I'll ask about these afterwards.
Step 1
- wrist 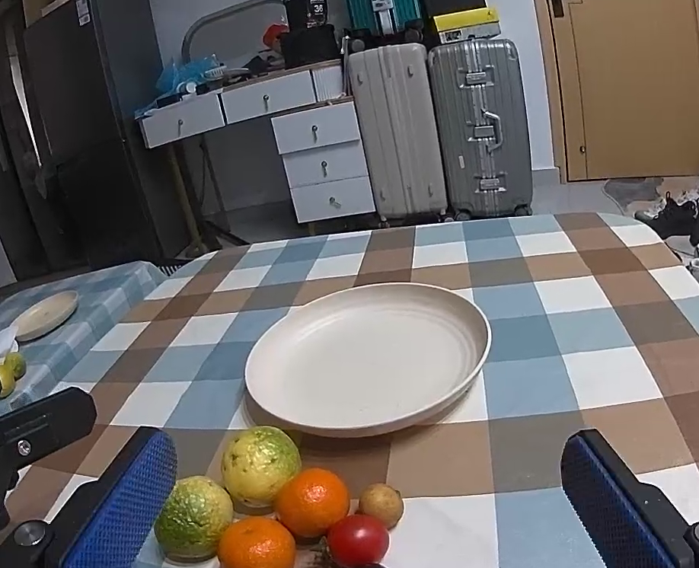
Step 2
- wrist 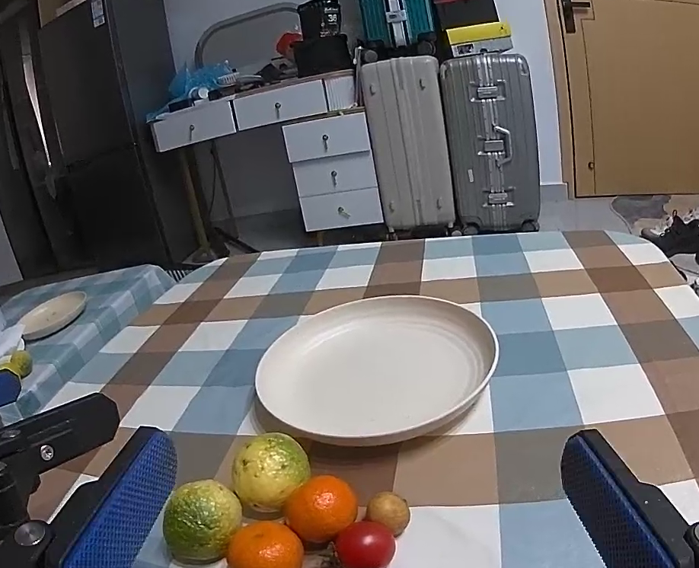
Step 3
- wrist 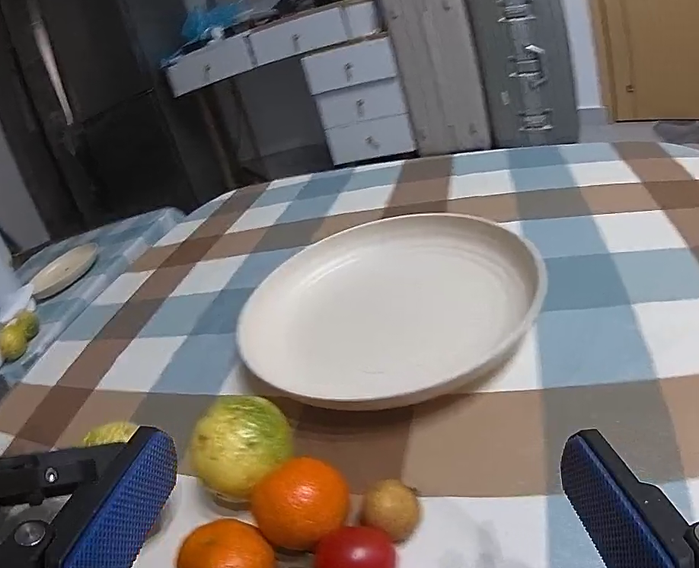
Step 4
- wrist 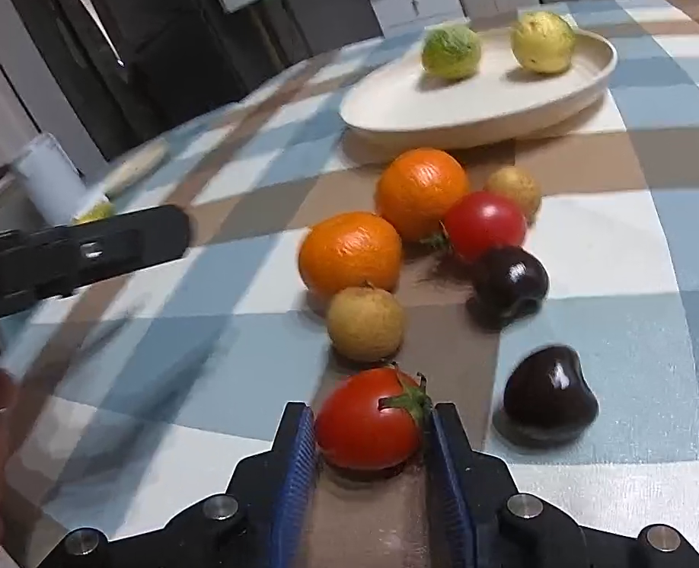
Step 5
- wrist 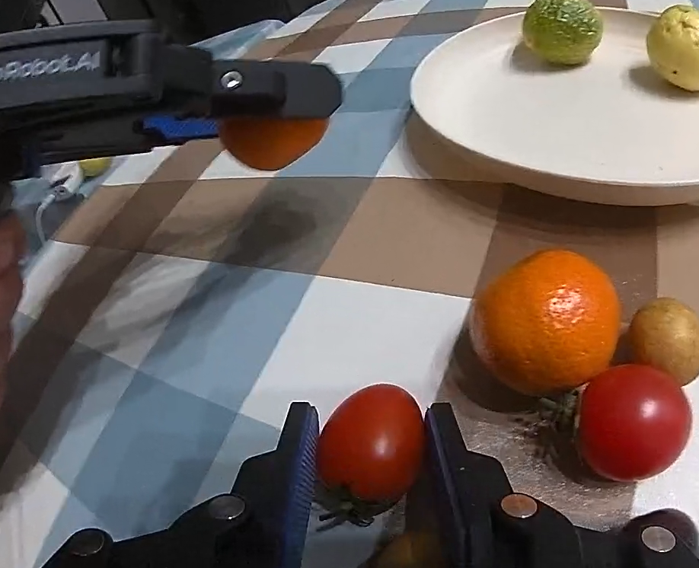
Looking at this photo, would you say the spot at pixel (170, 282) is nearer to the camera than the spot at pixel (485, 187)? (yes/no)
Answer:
no
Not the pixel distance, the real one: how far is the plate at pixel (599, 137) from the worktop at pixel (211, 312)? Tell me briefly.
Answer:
About 0.20 m apart.
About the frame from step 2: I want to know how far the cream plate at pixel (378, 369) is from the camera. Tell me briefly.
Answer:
Approximately 0.40 m.
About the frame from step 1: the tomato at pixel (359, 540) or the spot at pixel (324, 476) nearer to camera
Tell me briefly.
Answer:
The tomato at pixel (359, 540).
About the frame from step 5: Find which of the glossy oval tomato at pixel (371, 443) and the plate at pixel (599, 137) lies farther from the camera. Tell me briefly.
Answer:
Farther: the plate
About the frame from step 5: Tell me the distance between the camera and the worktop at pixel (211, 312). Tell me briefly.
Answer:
About 0.20 m from the camera.
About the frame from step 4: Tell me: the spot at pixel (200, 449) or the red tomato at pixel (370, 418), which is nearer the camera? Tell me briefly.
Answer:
Pretty sure it's the red tomato at pixel (370, 418).
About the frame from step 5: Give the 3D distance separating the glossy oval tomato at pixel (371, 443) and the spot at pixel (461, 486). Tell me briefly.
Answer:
It comes to 0.03 m.
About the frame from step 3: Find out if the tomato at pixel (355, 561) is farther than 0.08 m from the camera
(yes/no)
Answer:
yes
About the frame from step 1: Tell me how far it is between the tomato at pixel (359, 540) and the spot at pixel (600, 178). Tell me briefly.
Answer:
It's about 2.46 m.
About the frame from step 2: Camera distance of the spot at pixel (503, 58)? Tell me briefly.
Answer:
Maybe 1.57 m.
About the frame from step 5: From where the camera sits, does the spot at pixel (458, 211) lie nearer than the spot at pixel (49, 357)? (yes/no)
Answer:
yes
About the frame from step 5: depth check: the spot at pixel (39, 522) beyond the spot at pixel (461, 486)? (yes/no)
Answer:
yes
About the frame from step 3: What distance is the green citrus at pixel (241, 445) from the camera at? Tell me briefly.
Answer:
Depth: 0.19 m.
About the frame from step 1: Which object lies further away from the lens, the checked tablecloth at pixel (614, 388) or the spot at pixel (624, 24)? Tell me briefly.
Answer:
The spot at pixel (624, 24) is deeper.
